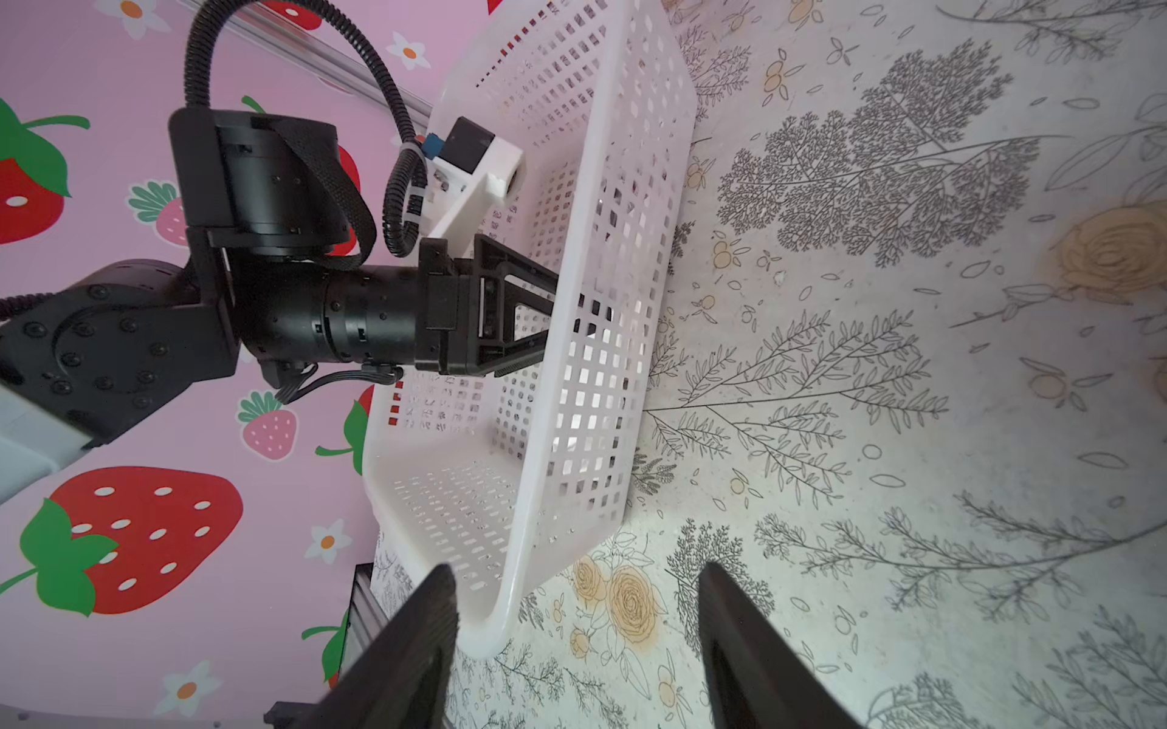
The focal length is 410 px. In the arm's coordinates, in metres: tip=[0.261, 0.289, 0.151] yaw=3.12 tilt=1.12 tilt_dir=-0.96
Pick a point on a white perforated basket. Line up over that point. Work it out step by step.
White perforated basket: pixel (496, 459)
Where the gripper would land: (816, 551)
Offset right in the image ≈ -0.259 m
Offset up in the image ≈ 0.057 m
Image right, in the arm's axes = (cos(yaw), sin(yaw)) = (cos(3.12), sin(3.12)) = (-1.000, 0.022)
Image up, in the arm's axes = (-sin(yaw), cos(yaw)) = (-0.022, -1.000)
Move = offset right * image right + offset up * image up = -0.259 * (-1.000, 0.022) + 0.057 * (-0.022, -1.000) = (0.258, -0.063) m
New position = tip + move = (0.261, 0.289) + (0.258, -0.063) = (0.519, 0.226) m
Distance to move = sqrt(0.258^2 + (-0.063)^2) = 0.266 m
Lined up already (within 0.02 m)? 0.266 >= 0.02, so no
